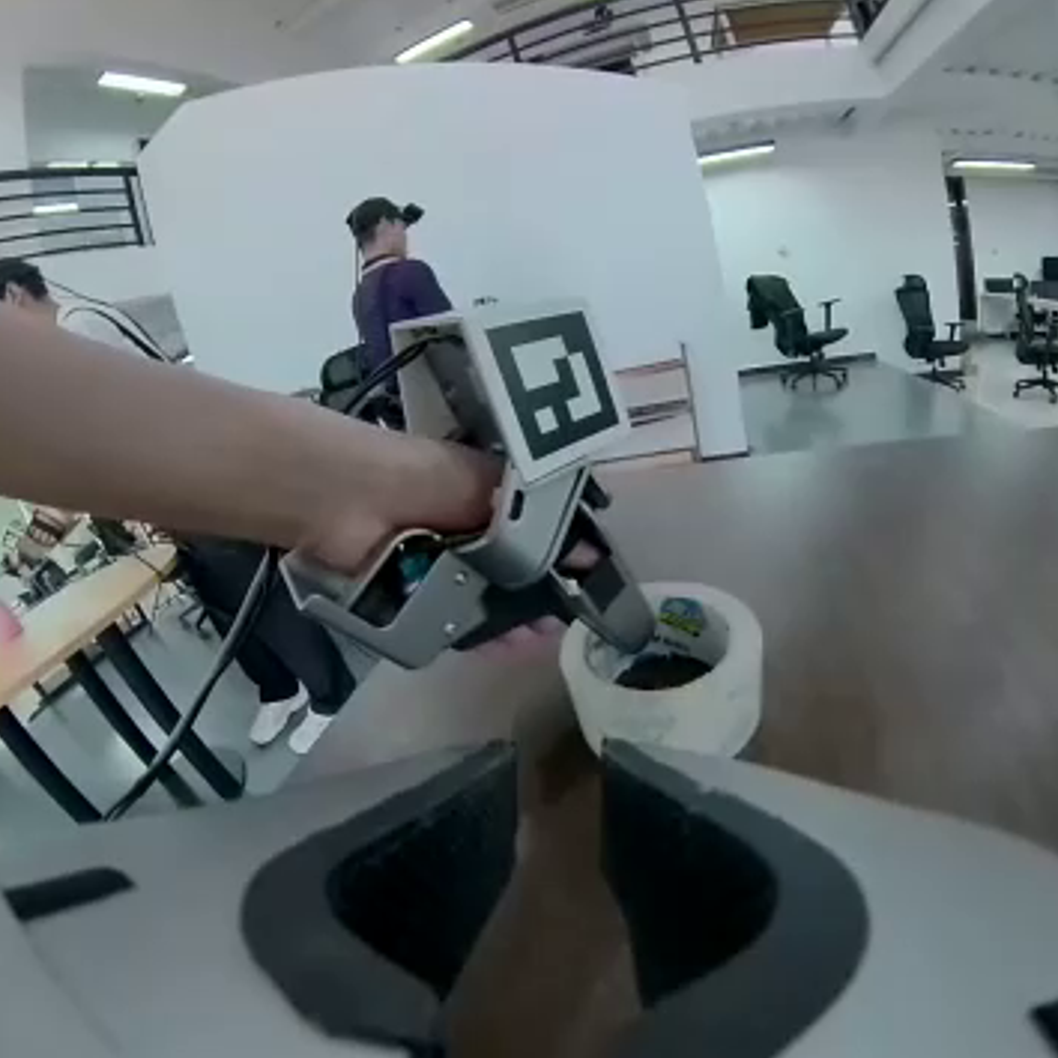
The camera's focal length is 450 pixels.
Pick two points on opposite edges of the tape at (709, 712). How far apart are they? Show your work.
True size ≈ 10.3 cm
Edge pixels: (563, 669), (760, 669)
Size in pixels = 760 − 563 = 197 px
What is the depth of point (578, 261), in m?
2.172
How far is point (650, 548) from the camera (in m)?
0.443
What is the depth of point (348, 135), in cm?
203.0
